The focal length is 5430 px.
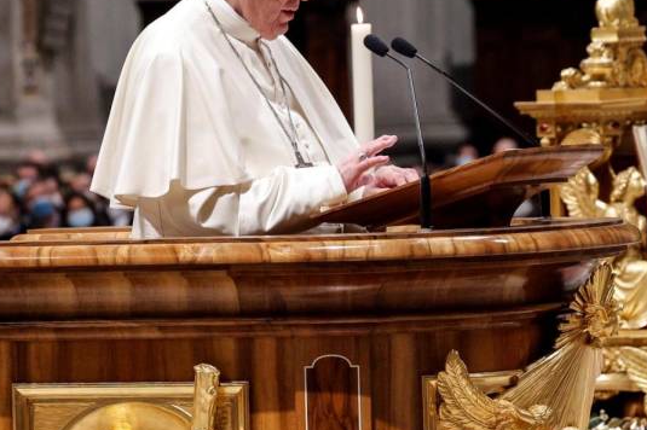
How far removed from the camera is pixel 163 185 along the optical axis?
8816 millimetres

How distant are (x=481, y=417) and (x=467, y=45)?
40759mm

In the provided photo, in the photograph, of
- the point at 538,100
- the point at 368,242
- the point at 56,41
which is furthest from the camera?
the point at 56,41

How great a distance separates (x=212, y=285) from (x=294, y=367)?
186 mm

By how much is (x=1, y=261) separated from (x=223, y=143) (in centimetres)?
91

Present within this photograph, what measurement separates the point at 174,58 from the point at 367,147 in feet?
1.45

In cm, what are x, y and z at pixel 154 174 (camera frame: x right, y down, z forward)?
(-28, -7, 884)

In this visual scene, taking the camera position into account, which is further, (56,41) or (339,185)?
(56,41)

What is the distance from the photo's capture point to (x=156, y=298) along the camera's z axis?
8.10 meters

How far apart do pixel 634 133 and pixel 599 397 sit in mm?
835

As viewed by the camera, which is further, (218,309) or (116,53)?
(116,53)

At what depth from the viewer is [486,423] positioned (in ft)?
27.3

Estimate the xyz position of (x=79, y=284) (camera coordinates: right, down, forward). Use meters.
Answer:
(-0.37, 0.10, 8.14)

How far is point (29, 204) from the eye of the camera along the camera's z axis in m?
37.7

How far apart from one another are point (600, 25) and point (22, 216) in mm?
23103

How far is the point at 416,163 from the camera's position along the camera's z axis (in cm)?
4644

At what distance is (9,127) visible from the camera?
161 feet

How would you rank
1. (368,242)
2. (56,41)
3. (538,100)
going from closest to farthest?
1. (368,242)
2. (538,100)
3. (56,41)

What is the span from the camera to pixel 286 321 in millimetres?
8105

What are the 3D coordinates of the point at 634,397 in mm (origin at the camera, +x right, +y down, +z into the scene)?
(866, 511, 15119)

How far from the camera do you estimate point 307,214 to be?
8.78m

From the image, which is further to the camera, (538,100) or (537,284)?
(538,100)

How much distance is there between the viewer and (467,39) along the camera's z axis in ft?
161
